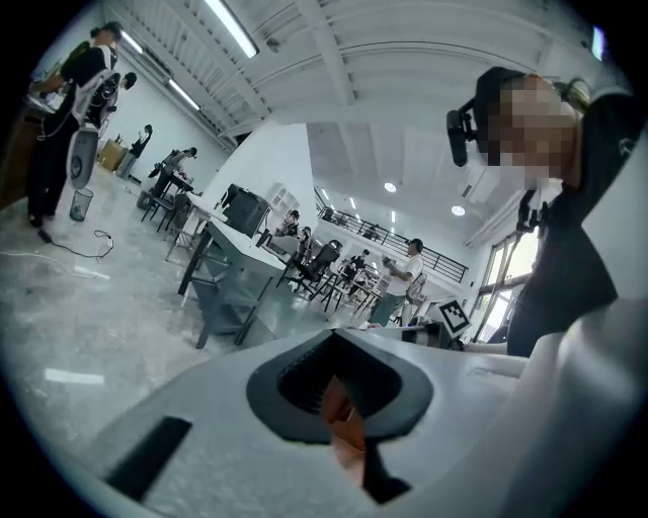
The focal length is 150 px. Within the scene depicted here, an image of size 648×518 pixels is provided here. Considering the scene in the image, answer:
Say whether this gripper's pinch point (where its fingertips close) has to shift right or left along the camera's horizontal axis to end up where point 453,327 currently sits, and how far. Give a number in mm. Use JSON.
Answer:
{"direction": "right", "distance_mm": 200}

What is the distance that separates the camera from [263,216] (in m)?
2.488

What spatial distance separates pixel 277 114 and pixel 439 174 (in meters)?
5.392

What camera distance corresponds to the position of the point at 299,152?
367.7 cm

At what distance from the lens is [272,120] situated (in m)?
2.119

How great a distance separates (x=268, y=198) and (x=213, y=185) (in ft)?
5.463

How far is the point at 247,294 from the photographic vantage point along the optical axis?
106.5 centimetres

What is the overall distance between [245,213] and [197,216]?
0.812m

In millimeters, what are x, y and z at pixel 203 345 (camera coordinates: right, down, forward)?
(-843, 623, 758)

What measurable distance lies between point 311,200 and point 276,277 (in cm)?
446.9

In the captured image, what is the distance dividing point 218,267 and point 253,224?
140.8cm

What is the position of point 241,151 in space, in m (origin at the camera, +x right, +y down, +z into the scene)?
(-1.439, -1.682, 2.041)

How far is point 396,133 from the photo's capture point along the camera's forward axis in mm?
4212

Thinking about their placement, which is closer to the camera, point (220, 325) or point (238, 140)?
point (220, 325)

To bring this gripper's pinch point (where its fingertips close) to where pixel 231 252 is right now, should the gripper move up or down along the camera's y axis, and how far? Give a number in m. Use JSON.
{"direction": "up", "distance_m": 0.057}

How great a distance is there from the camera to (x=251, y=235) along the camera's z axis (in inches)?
95.46

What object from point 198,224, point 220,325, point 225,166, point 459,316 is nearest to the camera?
point 459,316

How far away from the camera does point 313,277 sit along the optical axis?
258.8 centimetres

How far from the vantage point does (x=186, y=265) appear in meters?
1.531

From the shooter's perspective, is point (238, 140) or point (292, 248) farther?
point (238, 140)

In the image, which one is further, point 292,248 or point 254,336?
point 292,248

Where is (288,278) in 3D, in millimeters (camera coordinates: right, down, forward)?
(-739, 468, 2695)

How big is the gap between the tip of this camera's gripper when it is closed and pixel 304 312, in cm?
192.9

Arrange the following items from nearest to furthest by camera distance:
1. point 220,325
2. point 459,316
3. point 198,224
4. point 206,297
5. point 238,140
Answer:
point 459,316
point 220,325
point 206,297
point 198,224
point 238,140

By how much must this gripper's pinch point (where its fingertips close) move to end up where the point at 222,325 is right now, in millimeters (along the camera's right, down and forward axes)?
(-759, 458, 780)

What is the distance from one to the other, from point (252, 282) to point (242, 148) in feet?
7.134

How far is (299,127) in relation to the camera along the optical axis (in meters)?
3.241
